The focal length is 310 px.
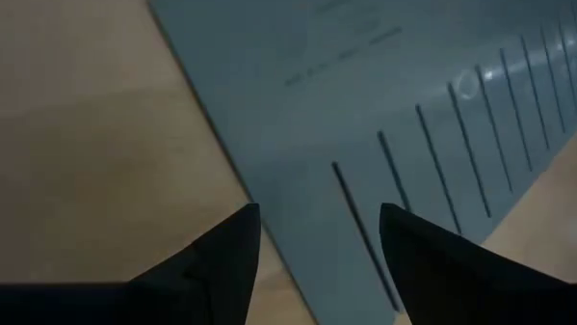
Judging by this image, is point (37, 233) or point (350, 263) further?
point (350, 263)

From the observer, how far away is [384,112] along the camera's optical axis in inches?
7.13

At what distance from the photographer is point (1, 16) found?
97 mm

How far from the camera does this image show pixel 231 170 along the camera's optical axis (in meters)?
0.136

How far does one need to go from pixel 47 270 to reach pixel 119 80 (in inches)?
2.72

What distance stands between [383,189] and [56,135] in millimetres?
157

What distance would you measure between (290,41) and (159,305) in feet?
0.440

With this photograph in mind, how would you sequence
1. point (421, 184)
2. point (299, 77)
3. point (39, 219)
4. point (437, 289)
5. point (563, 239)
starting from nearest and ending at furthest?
point (437, 289) < point (39, 219) < point (299, 77) < point (421, 184) < point (563, 239)

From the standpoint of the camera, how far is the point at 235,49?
13.6cm

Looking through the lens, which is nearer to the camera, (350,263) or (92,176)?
(92,176)

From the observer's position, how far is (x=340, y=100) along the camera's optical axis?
166 millimetres

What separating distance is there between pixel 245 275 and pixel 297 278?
78 millimetres

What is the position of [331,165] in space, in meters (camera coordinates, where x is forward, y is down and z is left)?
(0.164, 0.002, -0.023)

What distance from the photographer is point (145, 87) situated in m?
0.117

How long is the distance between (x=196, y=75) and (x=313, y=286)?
0.383 feet

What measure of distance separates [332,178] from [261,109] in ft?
0.174

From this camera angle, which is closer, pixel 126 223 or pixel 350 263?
pixel 126 223

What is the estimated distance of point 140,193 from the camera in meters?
0.118

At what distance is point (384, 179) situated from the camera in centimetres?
18.3

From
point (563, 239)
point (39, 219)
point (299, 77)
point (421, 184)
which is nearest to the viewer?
point (39, 219)

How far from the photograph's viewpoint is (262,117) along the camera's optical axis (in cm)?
14.4

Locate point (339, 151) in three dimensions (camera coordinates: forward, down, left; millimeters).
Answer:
(166, -6, -27)

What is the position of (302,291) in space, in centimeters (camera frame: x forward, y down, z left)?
(15.7, 6.5, -0.7)
